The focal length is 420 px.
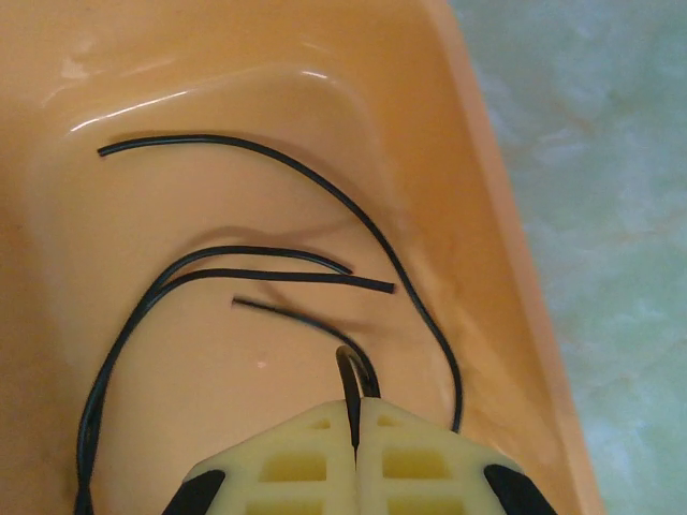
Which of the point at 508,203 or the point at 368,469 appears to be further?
the point at 508,203

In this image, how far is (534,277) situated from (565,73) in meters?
0.118

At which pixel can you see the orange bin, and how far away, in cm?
(216,44), 14.3 cm

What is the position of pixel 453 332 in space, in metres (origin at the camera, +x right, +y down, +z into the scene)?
(0.040, 0.027, 0.155)

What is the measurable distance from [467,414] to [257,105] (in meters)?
0.144

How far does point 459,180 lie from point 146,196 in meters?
0.116

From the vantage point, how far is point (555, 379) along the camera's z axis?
0.102 metres

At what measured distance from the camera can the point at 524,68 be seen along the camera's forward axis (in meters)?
0.173

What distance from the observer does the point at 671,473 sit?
6.76 inches

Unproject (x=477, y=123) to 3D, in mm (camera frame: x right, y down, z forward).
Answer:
(33, -33, 104)

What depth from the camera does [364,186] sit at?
16.3 centimetres

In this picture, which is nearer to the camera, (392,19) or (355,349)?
(392,19)

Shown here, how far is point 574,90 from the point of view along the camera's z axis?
174 millimetres

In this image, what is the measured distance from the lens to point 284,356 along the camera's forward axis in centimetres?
16.1

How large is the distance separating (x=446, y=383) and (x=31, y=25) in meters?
0.176

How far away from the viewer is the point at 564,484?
0.354ft

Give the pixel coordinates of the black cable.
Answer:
(268,150)

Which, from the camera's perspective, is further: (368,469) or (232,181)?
(232,181)

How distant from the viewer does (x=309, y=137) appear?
163 mm
